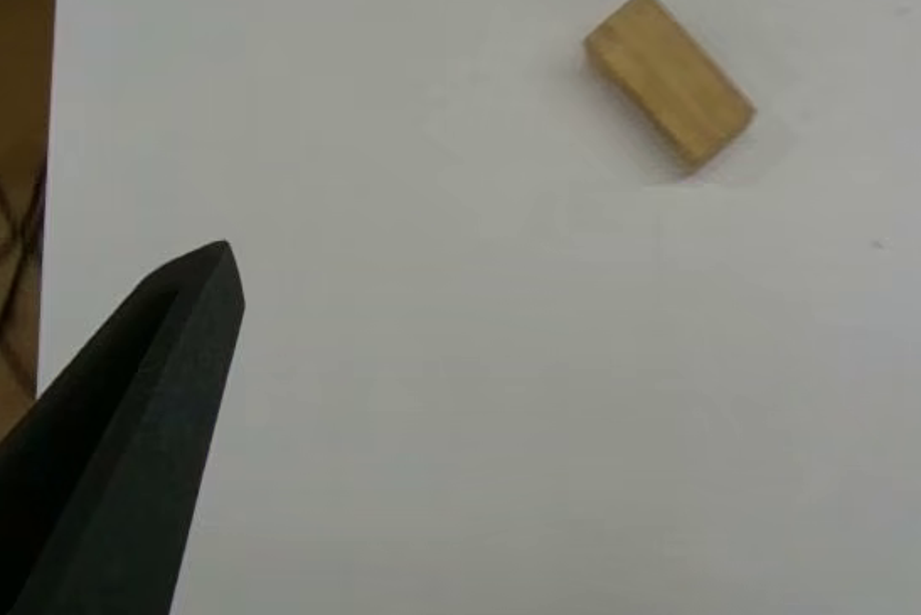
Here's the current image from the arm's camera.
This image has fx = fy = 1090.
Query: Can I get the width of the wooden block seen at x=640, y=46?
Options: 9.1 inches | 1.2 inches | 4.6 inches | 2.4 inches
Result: 1.2 inches
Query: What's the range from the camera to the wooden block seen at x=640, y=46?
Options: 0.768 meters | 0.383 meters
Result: 0.383 meters
